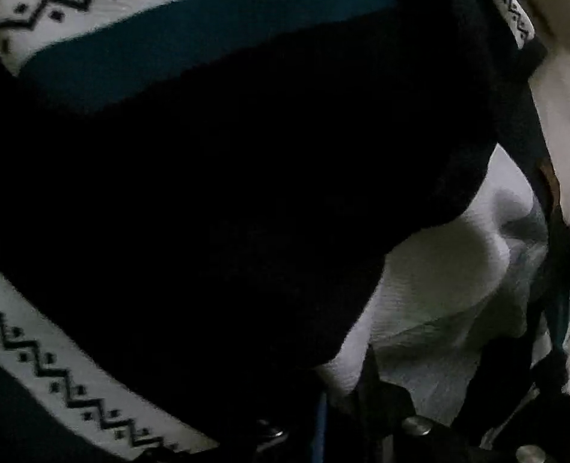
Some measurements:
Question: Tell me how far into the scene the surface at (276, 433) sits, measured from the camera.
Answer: 8.2 cm

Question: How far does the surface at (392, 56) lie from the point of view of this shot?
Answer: 10.5 cm

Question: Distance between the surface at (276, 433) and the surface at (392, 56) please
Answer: 11.5 cm

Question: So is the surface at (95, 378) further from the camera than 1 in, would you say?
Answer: yes

